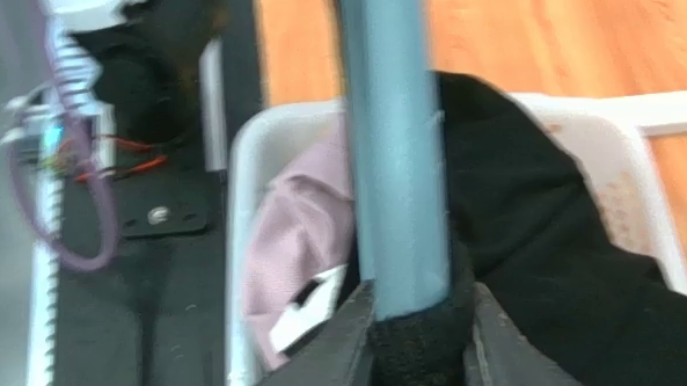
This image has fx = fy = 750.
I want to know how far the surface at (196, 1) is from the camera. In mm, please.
478 mm
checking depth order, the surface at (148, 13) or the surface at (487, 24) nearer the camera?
The surface at (148, 13)
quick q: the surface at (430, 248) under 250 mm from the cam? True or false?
True
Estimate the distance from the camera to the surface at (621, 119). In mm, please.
486 mm
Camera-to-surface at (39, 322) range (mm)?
512 mm
